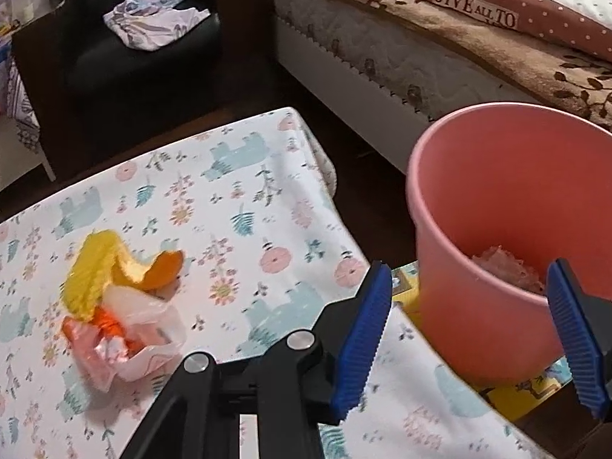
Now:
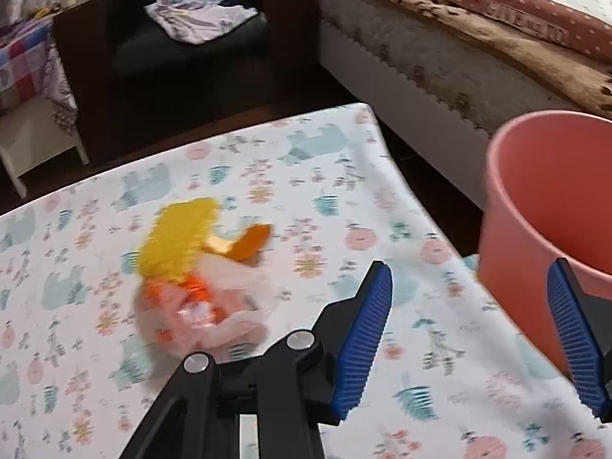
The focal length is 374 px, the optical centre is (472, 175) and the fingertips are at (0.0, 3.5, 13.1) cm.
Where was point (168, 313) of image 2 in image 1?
[81, 351]
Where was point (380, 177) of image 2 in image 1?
[298, 190]
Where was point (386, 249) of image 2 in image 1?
[300, 271]
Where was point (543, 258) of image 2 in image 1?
[464, 279]
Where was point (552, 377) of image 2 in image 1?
[479, 414]
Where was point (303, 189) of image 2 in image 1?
[223, 206]
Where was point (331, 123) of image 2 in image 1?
[254, 132]
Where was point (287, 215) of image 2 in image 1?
[206, 236]
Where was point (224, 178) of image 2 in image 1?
[149, 199]
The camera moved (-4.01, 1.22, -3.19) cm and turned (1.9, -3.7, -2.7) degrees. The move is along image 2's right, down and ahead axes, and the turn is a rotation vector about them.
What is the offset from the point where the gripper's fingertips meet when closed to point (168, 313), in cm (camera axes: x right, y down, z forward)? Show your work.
In image 1: (81, 351)
Lens distortion: too large to triangulate
Estimated depth ≈ 13.7 cm
Right of the camera ≈ -15.9 cm
Down from the camera ≈ 7.2 cm
Offset = (right, down, depth) - fingertips = (-15.9, 7.2, 13.7) - (0.0, 3.5, 13.1) = (-15.9, 3.7, 0.6) cm
Between the fingers? no
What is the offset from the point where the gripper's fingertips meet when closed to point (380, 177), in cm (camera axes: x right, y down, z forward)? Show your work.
In image 1: (298, 190)
Lens distortion: too large to triangulate
Estimated depth ≈ 30.3 cm
Right of the camera ≈ -7.6 cm
Down from the camera ≈ 0.2 cm
Offset = (right, down, depth) - fingertips = (-7.6, 0.2, 30.3) - (0.0, 3.5, 13.1) = (-7.6, -3.3, 17.2) cm
Between the fingers? no
